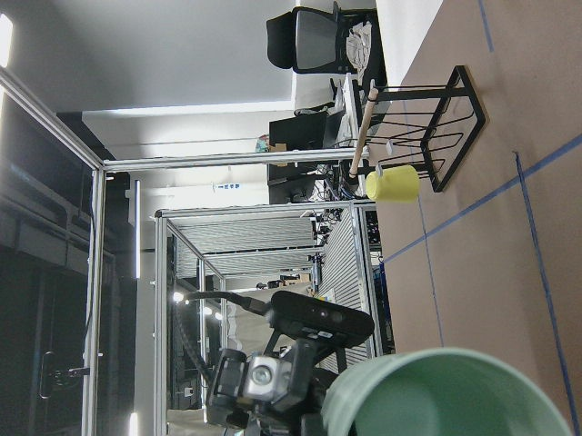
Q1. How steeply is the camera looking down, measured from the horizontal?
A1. 2 degrees.

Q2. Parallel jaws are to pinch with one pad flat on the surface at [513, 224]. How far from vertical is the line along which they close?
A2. 0 degrees.

